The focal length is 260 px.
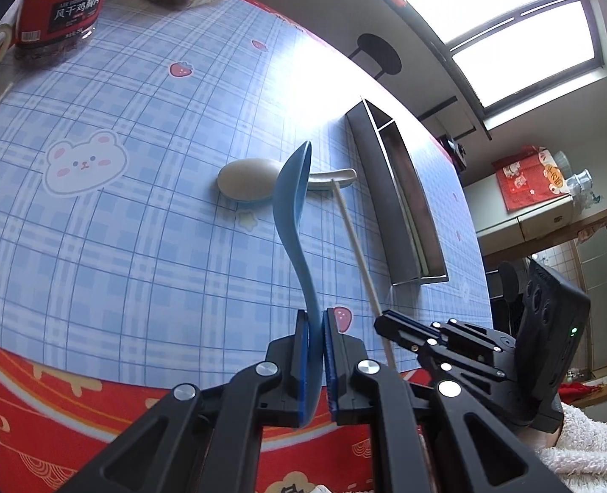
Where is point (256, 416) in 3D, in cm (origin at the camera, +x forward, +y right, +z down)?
(5.7, -1.3, 4.5)

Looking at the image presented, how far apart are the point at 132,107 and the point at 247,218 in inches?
5.58

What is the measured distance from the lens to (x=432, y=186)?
52.5cm

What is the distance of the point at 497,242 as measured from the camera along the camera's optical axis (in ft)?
5.655

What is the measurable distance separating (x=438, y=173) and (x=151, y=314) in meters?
0.684

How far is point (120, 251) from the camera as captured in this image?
0.133 meters

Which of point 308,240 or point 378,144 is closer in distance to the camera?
point 308,240

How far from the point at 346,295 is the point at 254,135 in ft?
0.586

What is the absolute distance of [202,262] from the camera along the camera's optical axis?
6.59 inches

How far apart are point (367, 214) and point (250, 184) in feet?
0.546

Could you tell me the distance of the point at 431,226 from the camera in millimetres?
341

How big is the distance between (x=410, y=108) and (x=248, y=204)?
1610mm

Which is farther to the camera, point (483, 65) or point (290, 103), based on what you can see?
point (483, 65)

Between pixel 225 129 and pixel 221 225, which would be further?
pixel 225 129

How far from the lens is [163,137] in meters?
0.173

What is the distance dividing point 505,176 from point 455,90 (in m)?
0.845

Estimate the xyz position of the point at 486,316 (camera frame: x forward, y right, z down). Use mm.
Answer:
(548, 483, 181)

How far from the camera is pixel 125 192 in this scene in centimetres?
14.4

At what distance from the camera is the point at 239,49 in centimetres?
26.6

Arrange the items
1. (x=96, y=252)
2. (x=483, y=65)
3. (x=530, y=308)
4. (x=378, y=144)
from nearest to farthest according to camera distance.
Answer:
(x=96, y=252) → (x=530, y=308) → (x=378, y=144) → (x=483, y=65)

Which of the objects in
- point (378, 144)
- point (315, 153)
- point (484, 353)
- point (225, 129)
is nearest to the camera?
point (484, 353)

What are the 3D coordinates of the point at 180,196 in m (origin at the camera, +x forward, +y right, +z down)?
(0.170, -0.088, -0.036)

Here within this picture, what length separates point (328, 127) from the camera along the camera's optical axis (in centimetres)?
32.2
